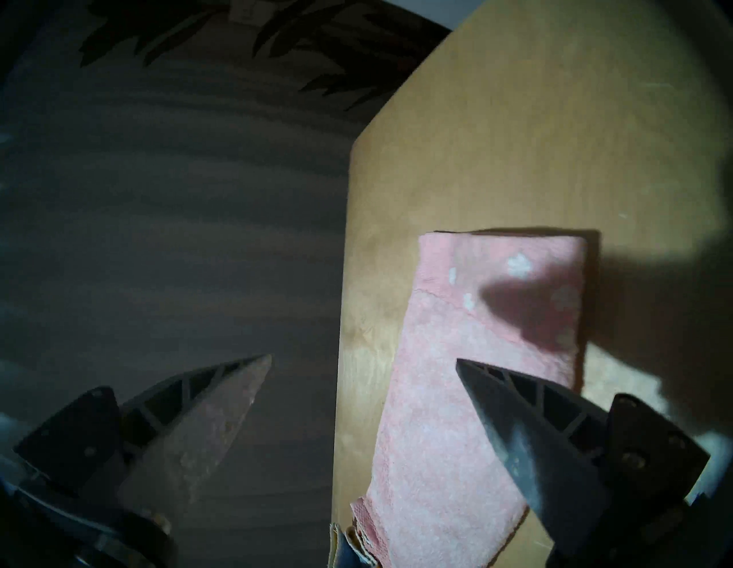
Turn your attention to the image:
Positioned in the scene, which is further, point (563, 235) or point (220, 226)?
point (220, 226)

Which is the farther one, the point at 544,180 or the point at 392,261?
the point at 392,261

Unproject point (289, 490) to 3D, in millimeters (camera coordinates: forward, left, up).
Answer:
(991, 285, -814)

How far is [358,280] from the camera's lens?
1.426 ft

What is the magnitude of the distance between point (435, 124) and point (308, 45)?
2.567 feet

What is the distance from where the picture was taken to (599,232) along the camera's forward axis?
130 millimetres

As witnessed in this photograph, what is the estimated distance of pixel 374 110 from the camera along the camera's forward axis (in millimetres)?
1057

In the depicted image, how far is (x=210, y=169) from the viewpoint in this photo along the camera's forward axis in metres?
0.86

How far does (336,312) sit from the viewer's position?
1.04m

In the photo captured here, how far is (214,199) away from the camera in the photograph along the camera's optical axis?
870 millimetres

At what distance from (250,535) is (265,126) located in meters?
1.56

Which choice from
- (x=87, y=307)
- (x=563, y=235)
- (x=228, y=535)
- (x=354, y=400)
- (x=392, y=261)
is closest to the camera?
(x=563, y=235)

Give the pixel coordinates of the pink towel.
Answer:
[476, 357]

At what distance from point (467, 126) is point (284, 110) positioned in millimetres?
934

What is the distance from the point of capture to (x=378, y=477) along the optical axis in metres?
0.30

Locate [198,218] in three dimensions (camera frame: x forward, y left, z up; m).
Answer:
(0.856, 0.528, 0.206)

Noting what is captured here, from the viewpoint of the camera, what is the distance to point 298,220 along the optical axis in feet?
3.18

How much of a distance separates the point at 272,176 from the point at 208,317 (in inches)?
20.49
